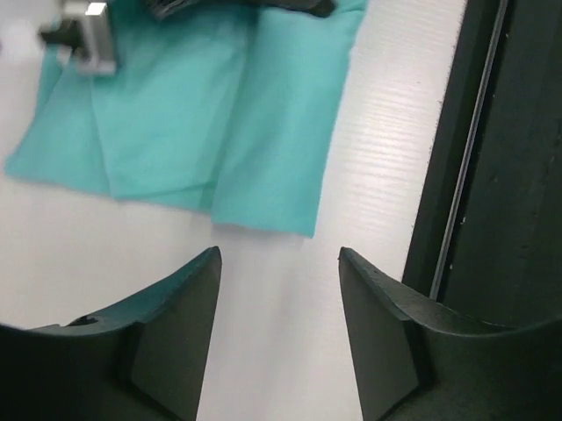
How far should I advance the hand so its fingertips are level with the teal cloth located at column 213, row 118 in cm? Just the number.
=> 13.7
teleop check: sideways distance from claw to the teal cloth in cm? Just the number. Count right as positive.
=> -4.7
